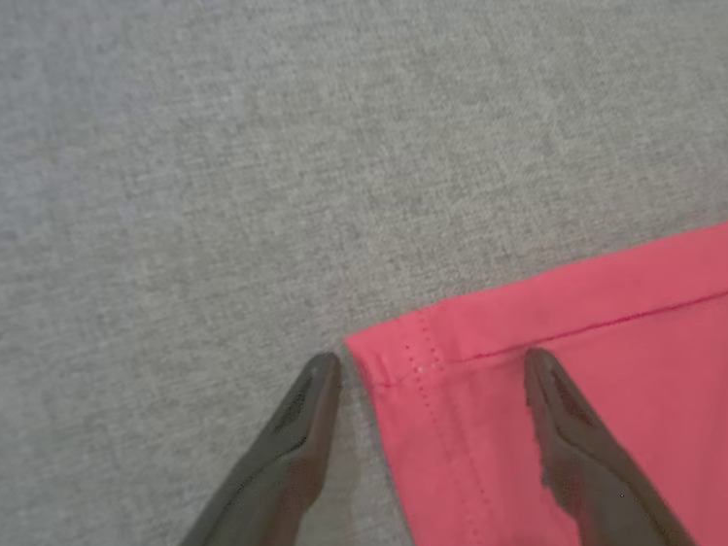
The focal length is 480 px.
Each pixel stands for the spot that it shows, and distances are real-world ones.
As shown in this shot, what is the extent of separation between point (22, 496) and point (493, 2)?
0.151m

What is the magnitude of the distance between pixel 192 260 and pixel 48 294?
0.090 feet

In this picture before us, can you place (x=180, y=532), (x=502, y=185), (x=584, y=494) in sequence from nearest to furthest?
(x=584, y=494) < (x=180, y=532) < (x=502, y=185)

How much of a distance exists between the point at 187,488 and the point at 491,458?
0.061 m

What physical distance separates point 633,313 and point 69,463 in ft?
0.397

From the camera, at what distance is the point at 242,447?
9.5cm

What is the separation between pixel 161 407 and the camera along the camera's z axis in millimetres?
95

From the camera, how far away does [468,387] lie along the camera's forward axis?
0.323 feet

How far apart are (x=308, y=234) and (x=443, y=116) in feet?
0.142

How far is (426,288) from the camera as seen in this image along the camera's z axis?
4.12 inches

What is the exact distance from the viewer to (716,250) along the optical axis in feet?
0.350

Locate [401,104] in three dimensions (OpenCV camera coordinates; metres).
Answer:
(0.009, -0.039, 0.115)

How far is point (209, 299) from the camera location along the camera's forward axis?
0.101 m

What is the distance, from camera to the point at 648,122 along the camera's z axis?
120 mm

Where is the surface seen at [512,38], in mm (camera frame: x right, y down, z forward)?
(38, -60, 122)

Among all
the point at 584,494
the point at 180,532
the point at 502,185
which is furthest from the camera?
the point at 502,185

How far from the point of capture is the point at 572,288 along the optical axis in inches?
4.10

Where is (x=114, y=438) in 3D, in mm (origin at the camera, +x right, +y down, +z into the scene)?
(-47, 32, 93)

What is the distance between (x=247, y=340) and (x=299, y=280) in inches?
0.64

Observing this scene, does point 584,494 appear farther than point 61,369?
No

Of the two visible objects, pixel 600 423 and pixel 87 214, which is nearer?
pixel 600 423

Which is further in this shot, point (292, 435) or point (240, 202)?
point (240, 202)

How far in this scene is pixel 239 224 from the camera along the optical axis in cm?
10.5
